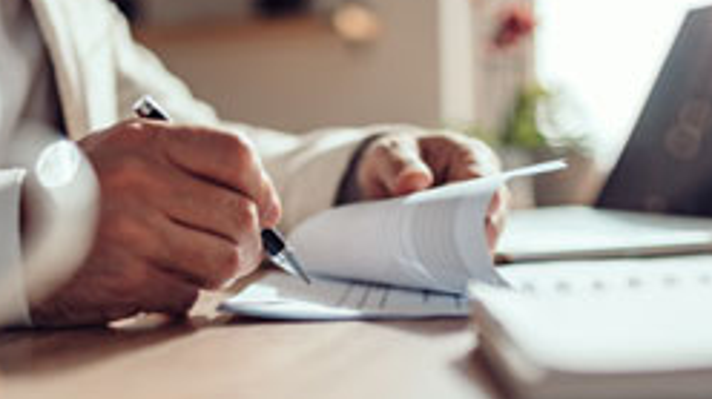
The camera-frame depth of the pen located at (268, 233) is 0.831 metres.
